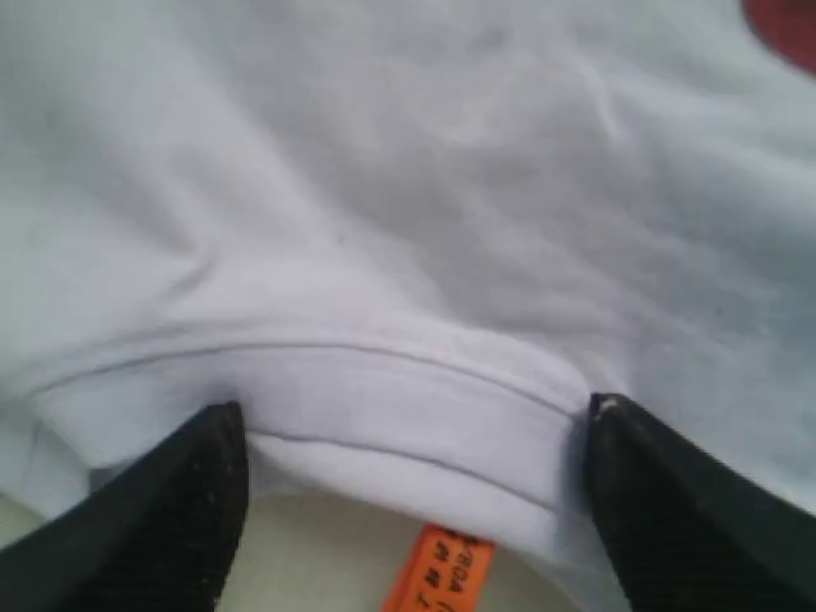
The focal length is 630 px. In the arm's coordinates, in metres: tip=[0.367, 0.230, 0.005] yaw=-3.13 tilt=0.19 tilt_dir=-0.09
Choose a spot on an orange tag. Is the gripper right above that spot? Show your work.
Orange tag: pixel (440, 575)
Where the gripper would land: (414, 445)
Error right in the picture ≈ 0.007 m
Error up in the picture ≈ -0.026 m
Picture right, in the arm's axes = (cos(yaw), sin(yaw)) = (cos(-3.13), sin(-3.13)) = (-1.000, -0.012)
Picture up, in the arm's axes = (-sin(yaw), cos(yaw)) = (0.012, -1.000)
Move = error right · picture right + error up · picture up = 0.007 · (-1.000, -0.012) + (-0.026) · (0.012, -1.000) = (-0.007, 0.026) m
Target = tip + move = (0.367, 0.230) + (-0.007, 0.026) = (0.360, 0.256) m
Distance to move = √((-0.007)² + 0.026²) = 0.027 m
Lined up (within 0.02 m)? 0.027 ≥ 0.02, so no
